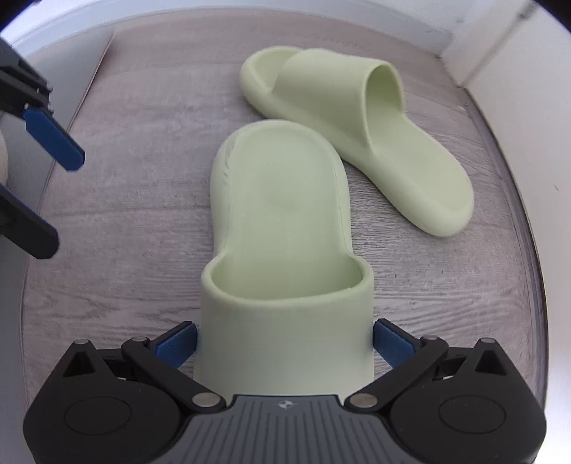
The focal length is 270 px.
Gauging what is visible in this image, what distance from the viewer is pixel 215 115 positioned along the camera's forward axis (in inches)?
10.32

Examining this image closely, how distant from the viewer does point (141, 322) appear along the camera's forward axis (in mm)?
199

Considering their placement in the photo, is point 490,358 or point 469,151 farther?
point 469,151

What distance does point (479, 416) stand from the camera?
1.67 inches

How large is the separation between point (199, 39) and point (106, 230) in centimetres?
35.2

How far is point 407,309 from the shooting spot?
0.736 feet

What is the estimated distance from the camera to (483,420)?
1.60 inches

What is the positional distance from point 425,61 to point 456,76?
79 millimetres

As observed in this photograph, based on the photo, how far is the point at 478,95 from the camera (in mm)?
294

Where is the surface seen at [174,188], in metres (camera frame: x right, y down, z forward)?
(-0.110, -0.067, 0.232)

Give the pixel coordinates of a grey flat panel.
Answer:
[71, 60]

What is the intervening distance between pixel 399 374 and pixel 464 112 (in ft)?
1.632

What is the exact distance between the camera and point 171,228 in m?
0.223

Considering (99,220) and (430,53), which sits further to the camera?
(430,53)

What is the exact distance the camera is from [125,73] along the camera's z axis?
0.855 feet

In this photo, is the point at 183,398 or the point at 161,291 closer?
the point at 183,398

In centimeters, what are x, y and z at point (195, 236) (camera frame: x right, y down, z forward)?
(-8.3, -2.0, 22.5)

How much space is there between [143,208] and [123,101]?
0.176m
